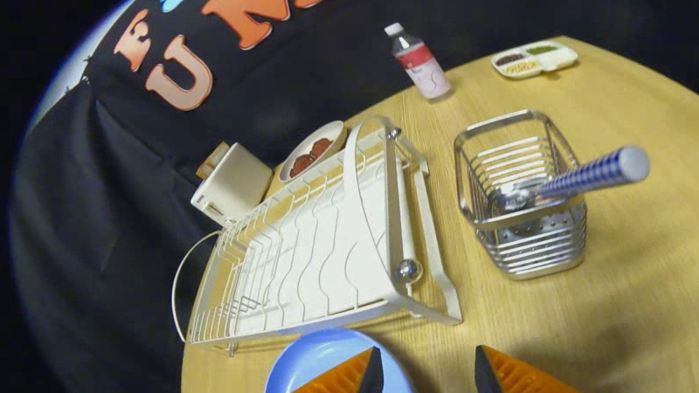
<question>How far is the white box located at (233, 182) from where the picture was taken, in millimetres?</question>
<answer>The white box located at (233, 182) sits about 661 millimetres away.</answer>
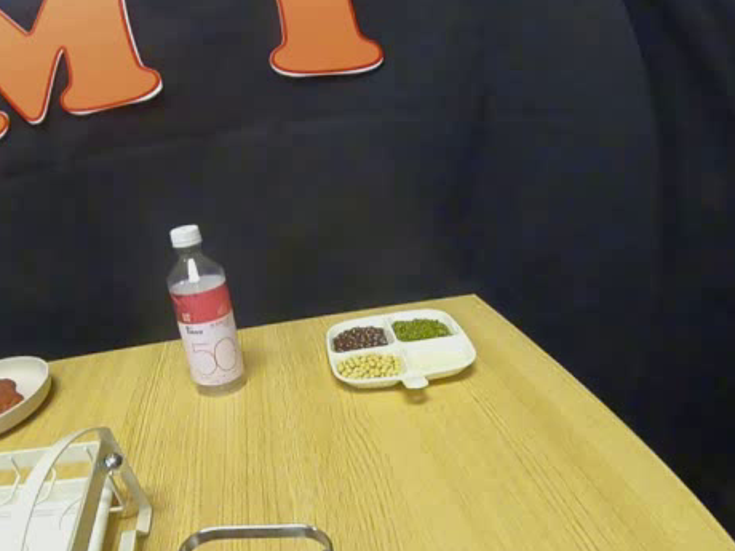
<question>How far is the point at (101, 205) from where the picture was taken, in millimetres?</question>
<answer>The point at (101, 205) sits about 658 millimetres away.</answer>
